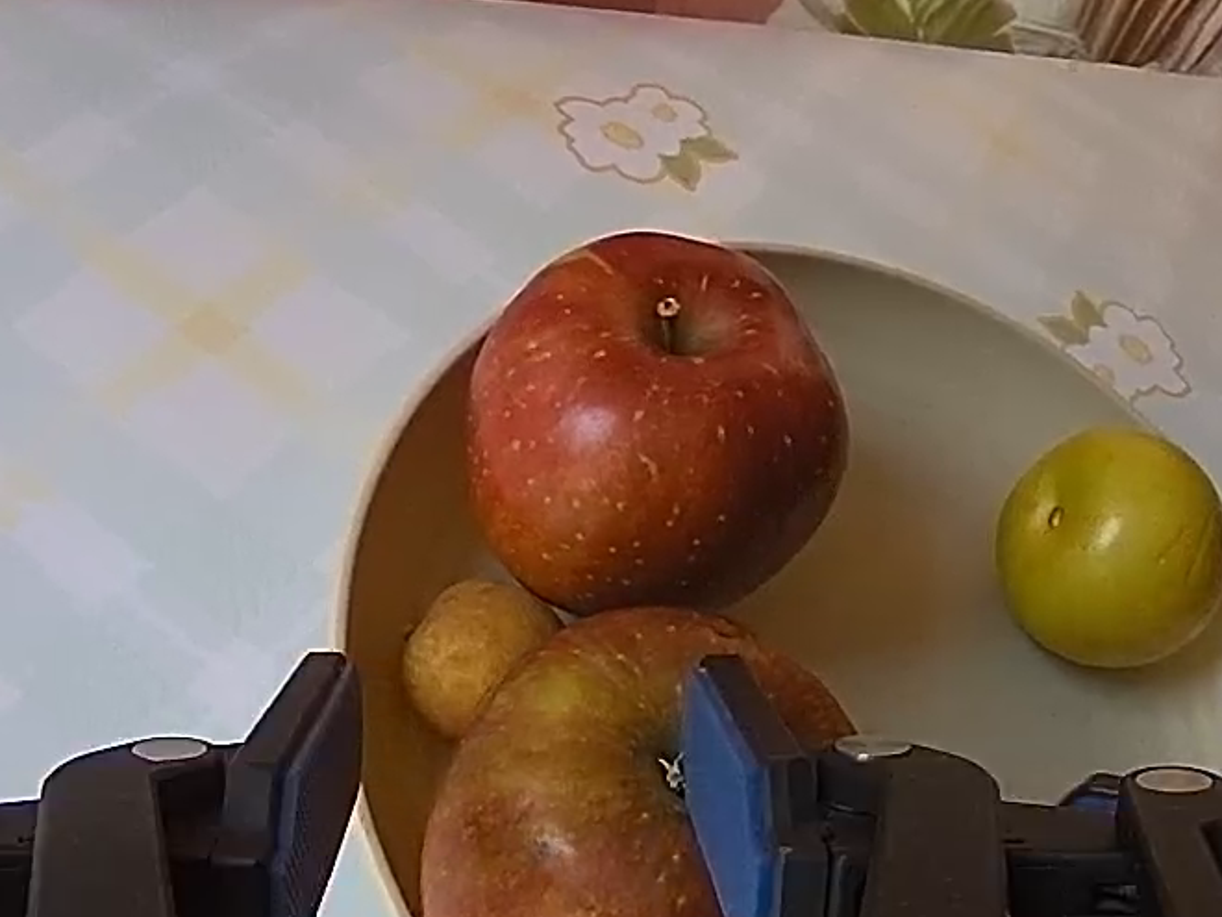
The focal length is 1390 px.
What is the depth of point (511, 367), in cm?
21.1
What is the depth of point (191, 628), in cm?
22.3
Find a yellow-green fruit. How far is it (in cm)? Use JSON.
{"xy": [1111, 541], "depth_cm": 23.8}
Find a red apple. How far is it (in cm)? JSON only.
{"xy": [658, 423], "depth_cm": 20.1}
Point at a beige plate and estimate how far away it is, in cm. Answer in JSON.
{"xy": [885, 608], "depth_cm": 25.8}
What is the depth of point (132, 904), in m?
0.078
